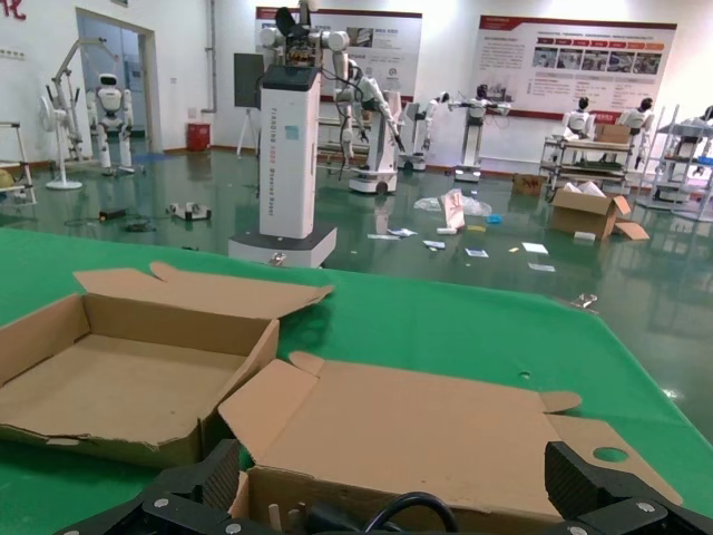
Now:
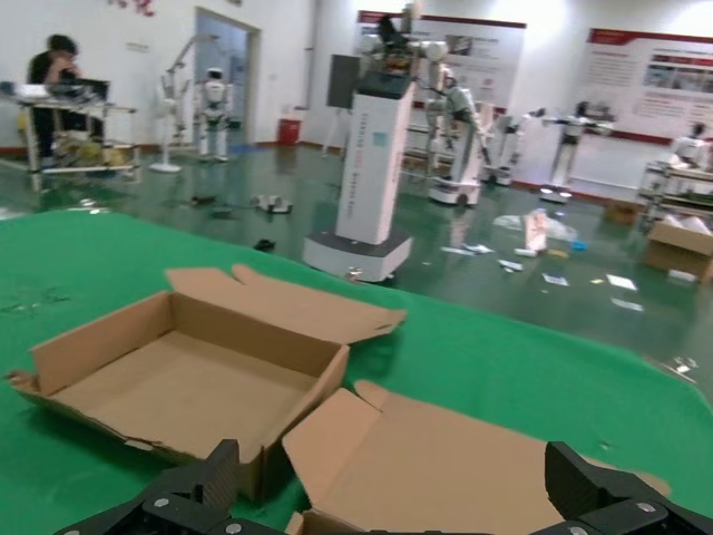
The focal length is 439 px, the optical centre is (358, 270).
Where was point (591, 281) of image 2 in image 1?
[508, 250]
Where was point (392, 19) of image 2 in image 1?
[291, 13]
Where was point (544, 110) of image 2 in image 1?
[448, 95]
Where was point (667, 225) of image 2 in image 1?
[567, 192]
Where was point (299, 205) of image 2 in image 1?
[218, 210]
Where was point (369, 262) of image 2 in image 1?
[297, 256]
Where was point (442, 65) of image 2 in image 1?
[346, 54]
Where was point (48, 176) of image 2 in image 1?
out of view
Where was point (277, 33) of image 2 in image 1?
[172, 34]
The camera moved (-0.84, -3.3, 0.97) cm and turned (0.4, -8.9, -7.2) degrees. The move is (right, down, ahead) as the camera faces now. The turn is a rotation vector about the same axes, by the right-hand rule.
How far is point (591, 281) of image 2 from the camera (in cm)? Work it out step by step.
Match in image 1: (508, 250)
Lens distortion: small
With the camera's turn undone = (508, 250) rotated by (-0.4, 8.9, 7.2) degrees = (590, 277)
Shift in y = 277 - 281 = -4 px, too small to triangulate
Estimated depth ≈ 343.6 cm
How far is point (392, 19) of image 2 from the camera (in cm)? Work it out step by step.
Match in image 1: (291, 13)
Lens distortion: small
With the camera's turn undone = (291, 13) rotated by (-0.4, 8.9, 7.2) degrees = (392, 17)
Shift in y = 17 - 19 = -2 px, too small to triangulate
Estimated depth ≈ 241.4 cm
